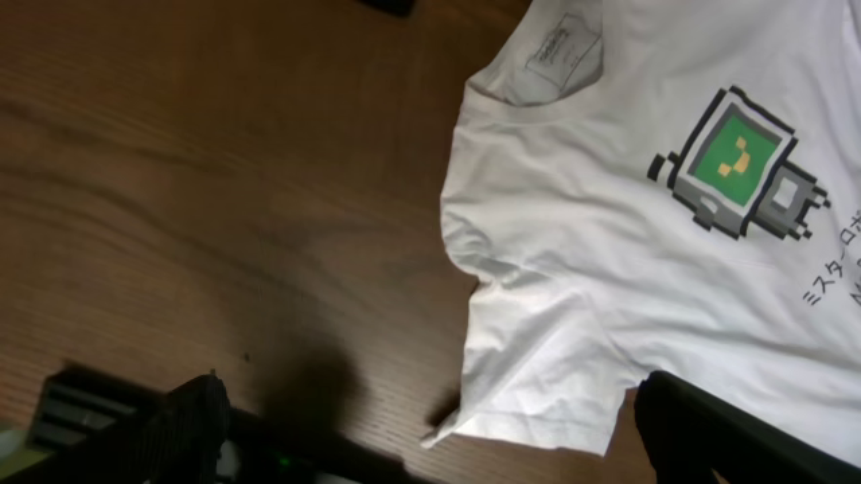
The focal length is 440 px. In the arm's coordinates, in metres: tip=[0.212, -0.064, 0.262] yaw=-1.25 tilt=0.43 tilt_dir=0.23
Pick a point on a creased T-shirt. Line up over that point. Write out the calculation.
Creased T-shirt: at (653, 200)
Spot straight below the gripper: (417, 273)
Error right in the picture ≈ 0.191 m
Error up in the picture ≈ 0.061 m
Picture right, in the arm's axes = (cos(yaw), sin(yaw)) = (cos(-1.25), sin(-1.25)) = (0.315, -0.949)
Picture up, in the arm's axes = (-sin(yaw), cos(yaw)) = (0.949, 0.315)
Move = error right · picture right + error up · picture up = 0.191 · (0.315, -0.949) + 0.061 · (0.949, 0.315) = (0.118, -0.162) m
Goal = tip + move = (0.212, -0.064) + (0.118, -0.162) = (0.330, -0.226) m
Distance to move = √(0.118² + (-0.162)²) = 0.200 m
Already lined up (within 0.02 m)? 0.200 ≥ 0.02, so no
